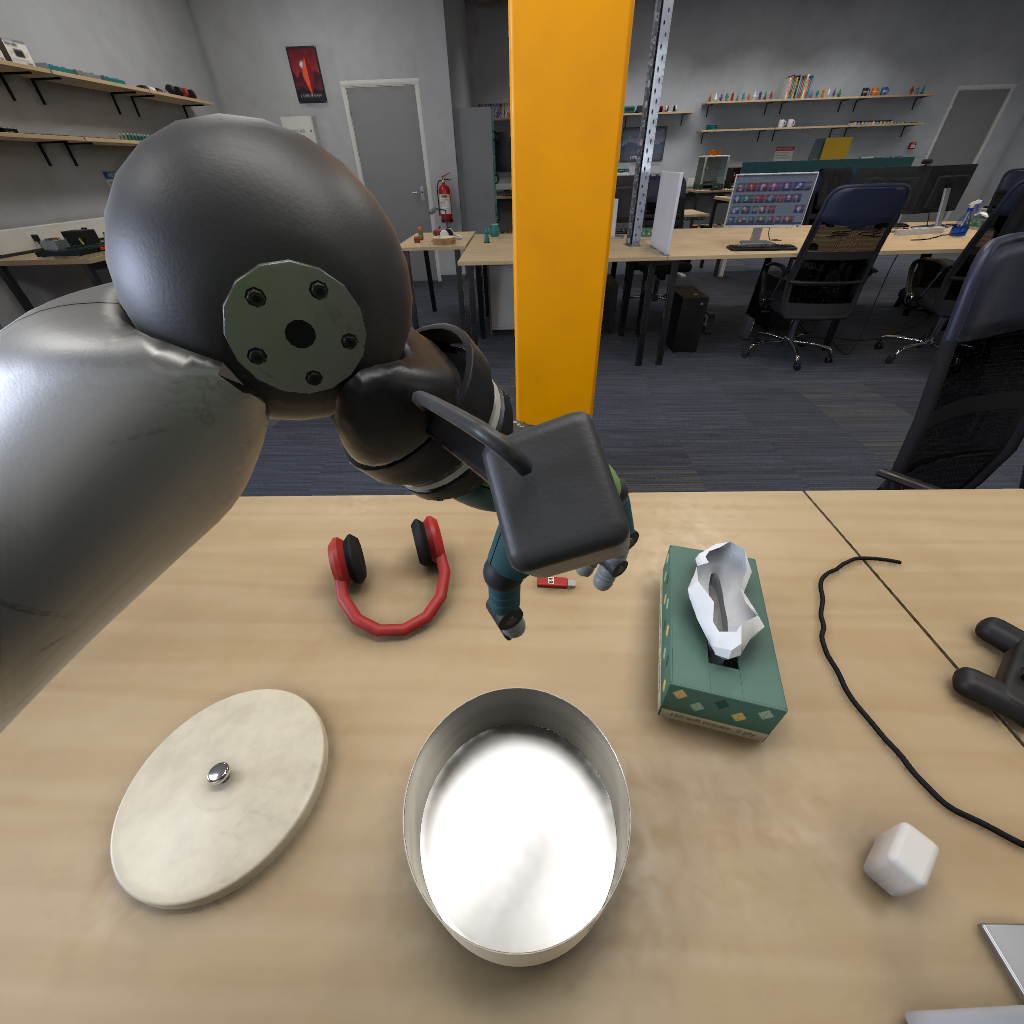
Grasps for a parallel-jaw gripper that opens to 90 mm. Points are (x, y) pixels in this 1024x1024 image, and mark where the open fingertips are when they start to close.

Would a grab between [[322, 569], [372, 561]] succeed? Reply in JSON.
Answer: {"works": true}

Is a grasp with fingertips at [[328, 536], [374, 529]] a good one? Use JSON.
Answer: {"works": false, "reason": "misses"}

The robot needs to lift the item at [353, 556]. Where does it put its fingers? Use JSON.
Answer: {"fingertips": [[320, 574], [373, 558]]}

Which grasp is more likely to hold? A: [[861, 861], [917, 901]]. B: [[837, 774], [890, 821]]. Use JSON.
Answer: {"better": "A", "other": "finger_hits_object"}

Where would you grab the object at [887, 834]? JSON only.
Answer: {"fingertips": [[863, 834], [928, 887]]}

